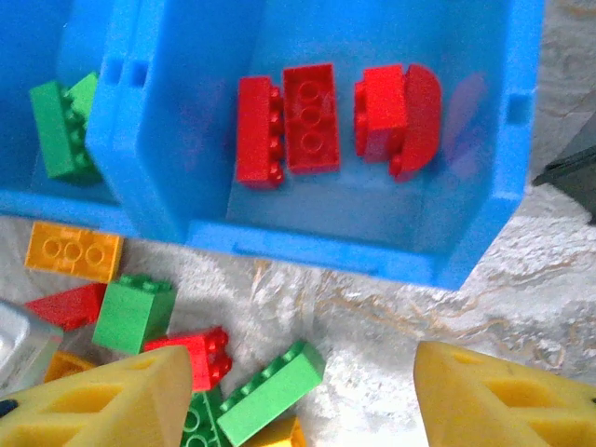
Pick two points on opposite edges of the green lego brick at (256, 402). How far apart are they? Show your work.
Real size: about 6.9 cm
Opposite edges: (222, 430), (318, 353)
Size in pixels = sqrt((318 - 222)^2 + (430 - 353)^2) = 123 px
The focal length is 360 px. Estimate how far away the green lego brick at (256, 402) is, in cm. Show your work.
Depth = focal length * real size / size in pixels = 360 * 6.9 / 123 = 20.2 cm
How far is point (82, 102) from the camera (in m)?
0.21
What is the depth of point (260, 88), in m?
0.22
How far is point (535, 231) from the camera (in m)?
0.22
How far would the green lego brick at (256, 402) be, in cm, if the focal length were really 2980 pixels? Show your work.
Depth = focal length * real size / size in pixels = 2980 * 6.9 / 123 = 167.2 cm
